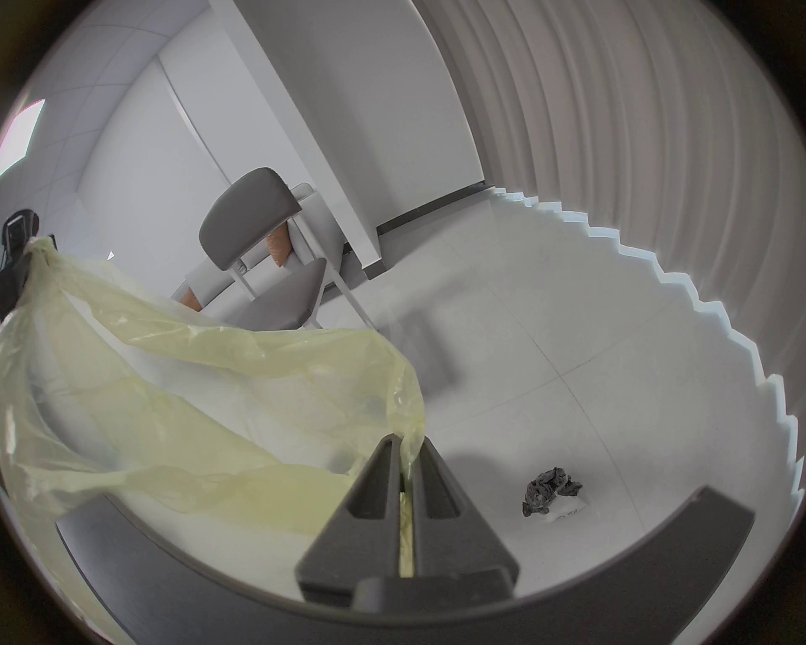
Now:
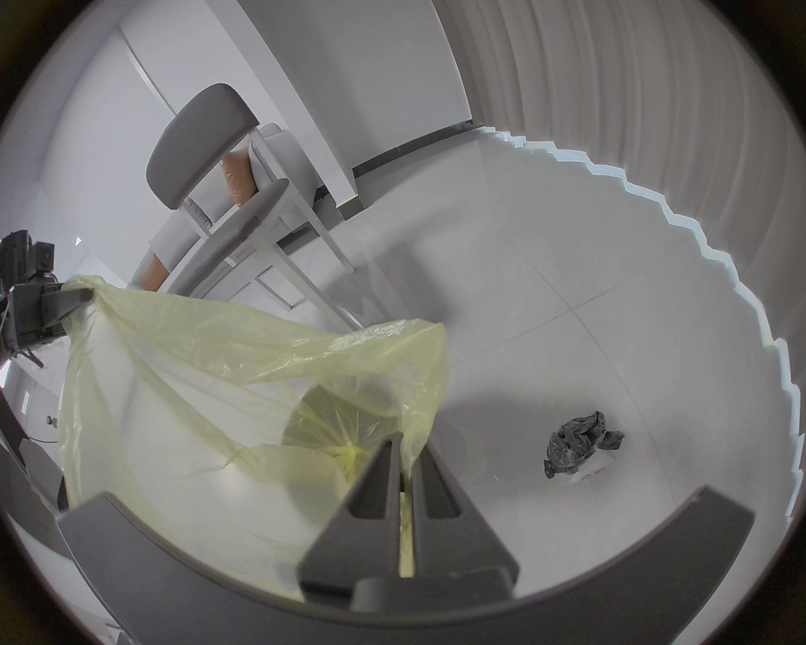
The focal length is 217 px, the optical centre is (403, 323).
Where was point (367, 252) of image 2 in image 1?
[390, 313]
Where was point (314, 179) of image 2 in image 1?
[341, 240]
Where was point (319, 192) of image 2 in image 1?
[344, 248]
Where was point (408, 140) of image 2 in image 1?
[427, 200]
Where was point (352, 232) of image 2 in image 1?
[376, 292]
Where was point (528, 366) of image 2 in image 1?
[518, 425]
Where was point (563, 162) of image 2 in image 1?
[569, 222]
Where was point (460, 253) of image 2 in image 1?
[468, 322]
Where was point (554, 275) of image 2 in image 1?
[547, 344]
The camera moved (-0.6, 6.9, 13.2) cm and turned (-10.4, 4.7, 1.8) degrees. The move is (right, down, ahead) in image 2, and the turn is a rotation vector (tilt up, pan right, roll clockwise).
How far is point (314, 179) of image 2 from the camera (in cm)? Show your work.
Match in image 1: (341, 240)
Lens distortion: too large to triangulate
Estimated depth: about 138.9 cm
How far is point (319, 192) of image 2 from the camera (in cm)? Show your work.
Match in image 1: (344, 248)
Lens distortion: too large to triangulate
Estimated depth: about 156.6 cm
